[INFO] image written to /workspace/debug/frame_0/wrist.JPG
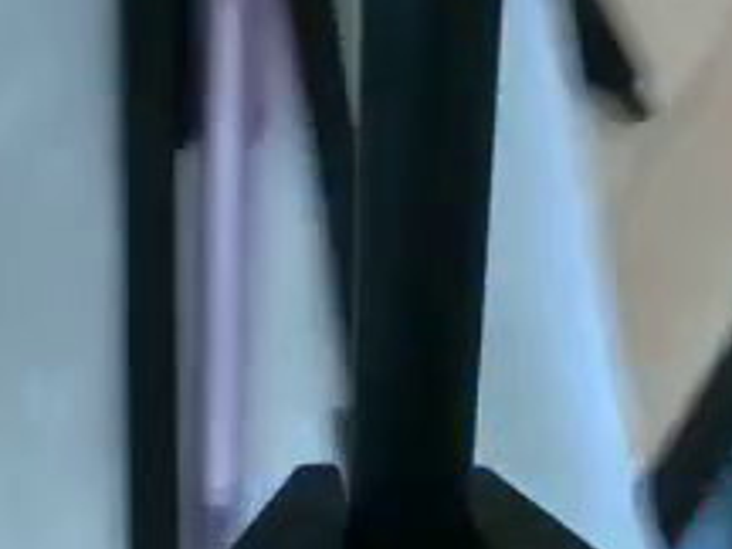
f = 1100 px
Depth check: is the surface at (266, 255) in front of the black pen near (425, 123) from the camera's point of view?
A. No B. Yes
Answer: A.
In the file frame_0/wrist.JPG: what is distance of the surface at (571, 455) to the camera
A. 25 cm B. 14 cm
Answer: A.
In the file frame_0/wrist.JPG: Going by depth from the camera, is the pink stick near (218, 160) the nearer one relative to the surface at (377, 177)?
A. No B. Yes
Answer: A.
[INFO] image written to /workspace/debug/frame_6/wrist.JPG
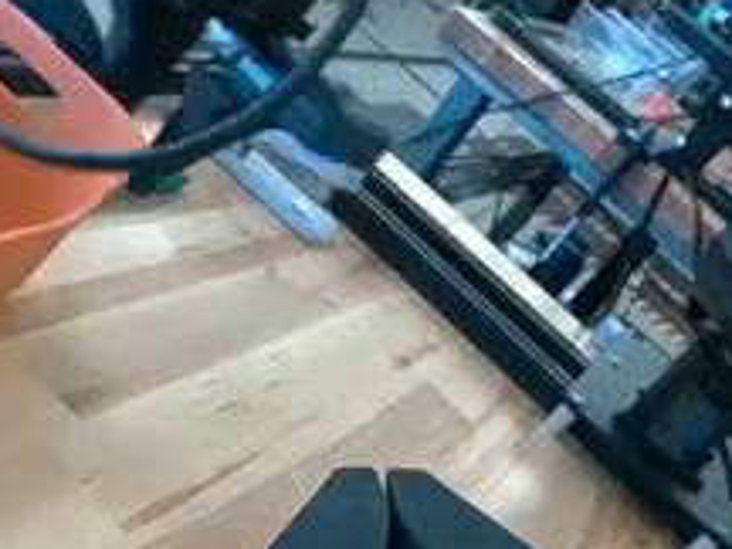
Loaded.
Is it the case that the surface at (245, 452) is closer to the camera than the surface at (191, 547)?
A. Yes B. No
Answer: B.
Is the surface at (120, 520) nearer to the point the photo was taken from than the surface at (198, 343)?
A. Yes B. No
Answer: A.
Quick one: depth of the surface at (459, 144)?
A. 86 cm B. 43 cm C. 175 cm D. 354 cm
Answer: C.
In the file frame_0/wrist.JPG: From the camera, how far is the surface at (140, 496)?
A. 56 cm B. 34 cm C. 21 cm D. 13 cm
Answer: C.
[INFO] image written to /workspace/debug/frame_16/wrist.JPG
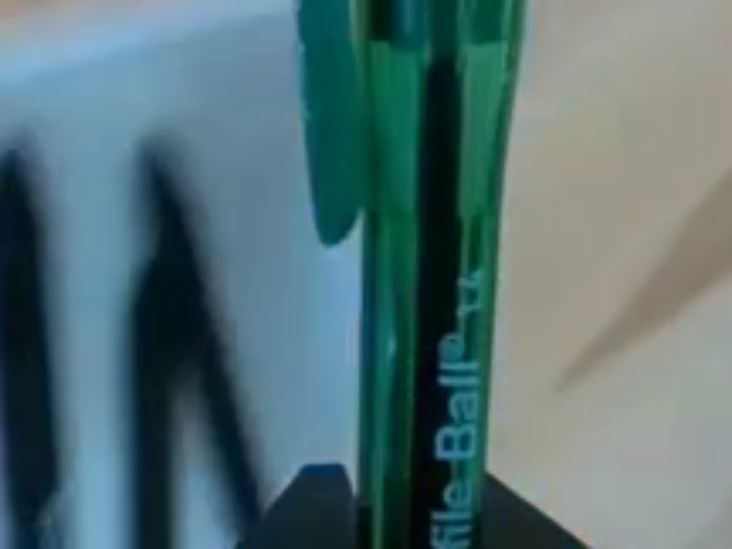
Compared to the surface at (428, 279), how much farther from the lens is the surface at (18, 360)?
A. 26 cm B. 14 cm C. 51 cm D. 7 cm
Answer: B.
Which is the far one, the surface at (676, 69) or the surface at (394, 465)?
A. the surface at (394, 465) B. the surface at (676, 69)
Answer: B.
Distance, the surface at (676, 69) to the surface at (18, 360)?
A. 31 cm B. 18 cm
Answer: B.
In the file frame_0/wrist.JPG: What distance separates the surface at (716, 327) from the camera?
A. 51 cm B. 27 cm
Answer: B.
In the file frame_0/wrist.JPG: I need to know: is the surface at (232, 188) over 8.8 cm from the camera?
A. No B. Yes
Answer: B.
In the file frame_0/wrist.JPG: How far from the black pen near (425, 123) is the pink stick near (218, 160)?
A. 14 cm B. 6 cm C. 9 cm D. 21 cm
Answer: A.
